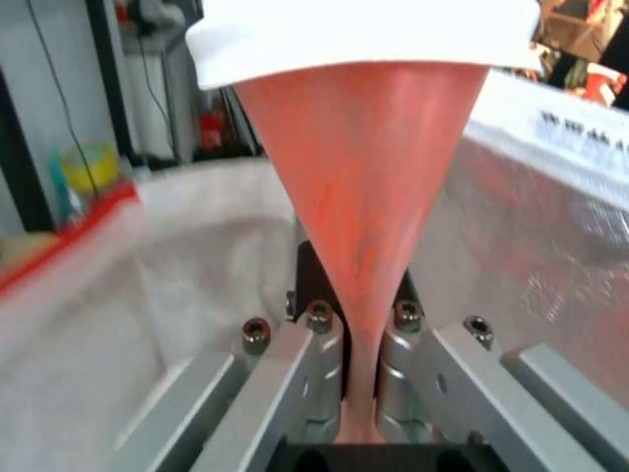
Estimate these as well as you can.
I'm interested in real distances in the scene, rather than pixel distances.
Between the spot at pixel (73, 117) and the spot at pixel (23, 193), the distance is 29.4 centimetres.
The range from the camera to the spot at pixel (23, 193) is 69.0 centimetres.
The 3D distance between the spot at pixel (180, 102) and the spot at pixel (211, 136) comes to 49.0 centimetres.
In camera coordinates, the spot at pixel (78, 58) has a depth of 93.5 centimetres.
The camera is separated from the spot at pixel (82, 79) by 95.8 centimetres.
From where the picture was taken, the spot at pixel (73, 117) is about 90.7 centimetres away.
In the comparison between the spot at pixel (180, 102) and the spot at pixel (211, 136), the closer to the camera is the spot at pixel (180, 102).
